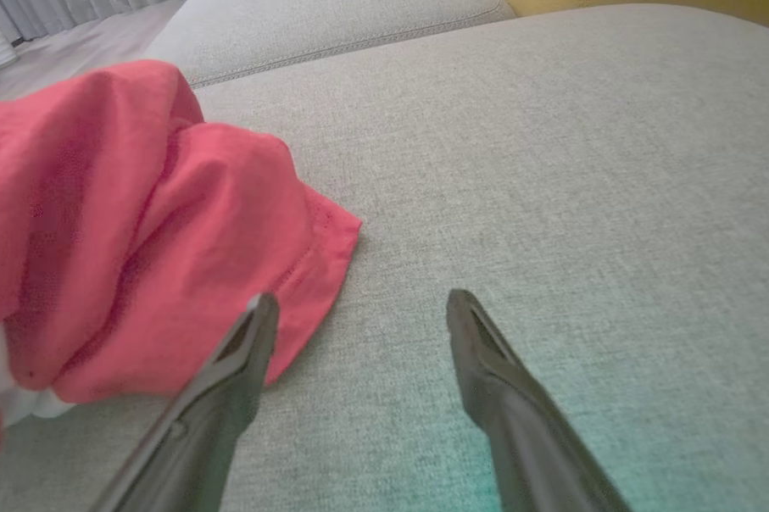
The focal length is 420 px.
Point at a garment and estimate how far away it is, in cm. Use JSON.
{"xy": [68, 212], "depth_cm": 12.0}
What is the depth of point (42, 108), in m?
0.120
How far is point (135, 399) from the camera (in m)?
0.141
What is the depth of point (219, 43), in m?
0.541
